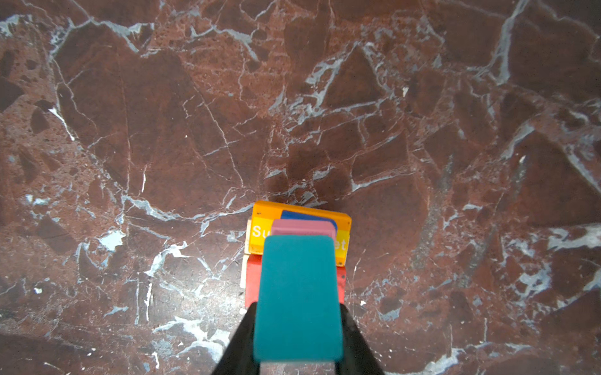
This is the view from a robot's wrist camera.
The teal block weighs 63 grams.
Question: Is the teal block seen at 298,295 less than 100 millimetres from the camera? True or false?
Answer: true

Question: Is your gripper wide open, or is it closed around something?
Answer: It looks closed around a teal block.

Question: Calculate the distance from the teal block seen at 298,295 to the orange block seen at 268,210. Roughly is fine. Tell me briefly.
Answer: Around 55 millimetres, point to point.

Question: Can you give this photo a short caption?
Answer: A teal block held above a small cluster of colourful blocks on a brown marbled surface.

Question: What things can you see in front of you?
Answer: I can see a teal block, a pink block, a red block, a yellow-orange piece with lettering, a bit of something blue, dark gripper fingers and a brown marbled surface.

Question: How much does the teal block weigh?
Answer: 63 grams

